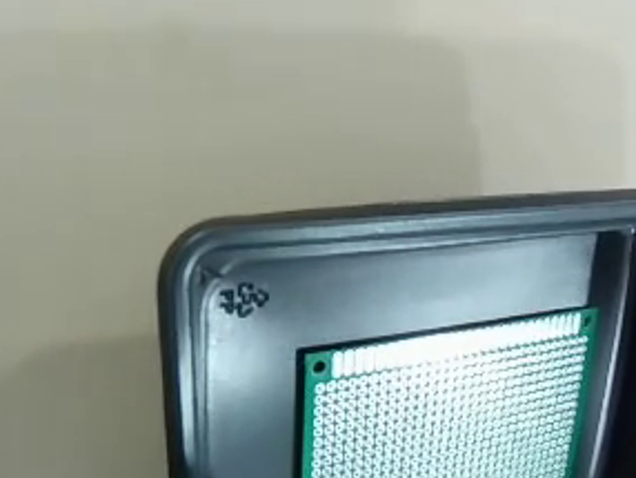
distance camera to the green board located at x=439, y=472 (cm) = 16.3
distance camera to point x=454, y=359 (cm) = 15.8
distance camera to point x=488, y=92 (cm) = 20.8
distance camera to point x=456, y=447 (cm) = 16.3
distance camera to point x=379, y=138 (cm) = 19.7
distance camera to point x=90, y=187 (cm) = 17.0
